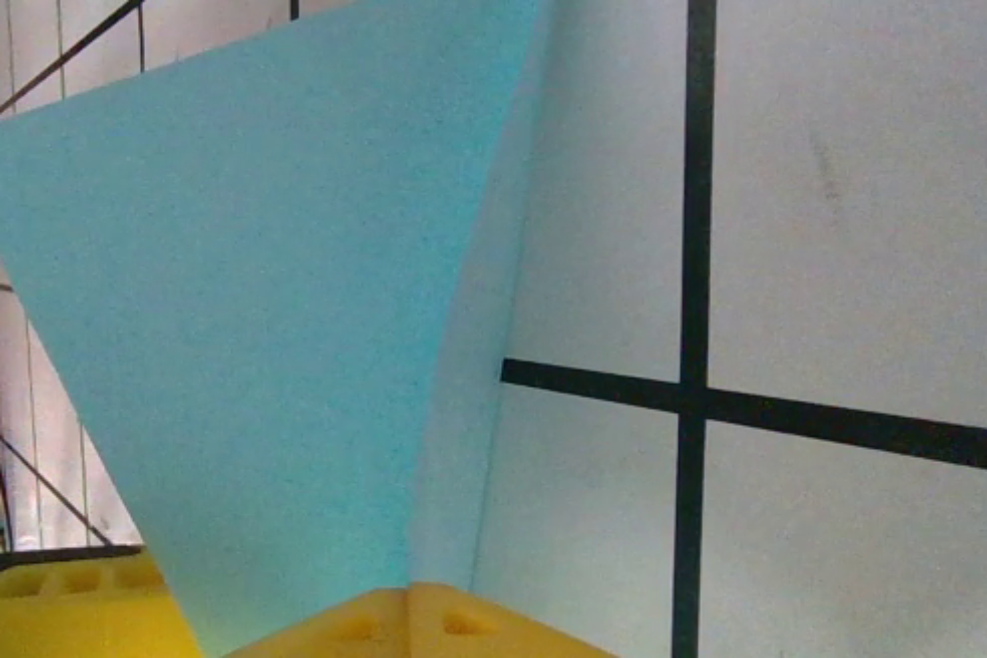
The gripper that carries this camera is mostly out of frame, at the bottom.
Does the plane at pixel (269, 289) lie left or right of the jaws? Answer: left
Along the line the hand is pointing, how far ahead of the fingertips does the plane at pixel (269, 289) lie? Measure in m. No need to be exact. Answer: 0.05 meters
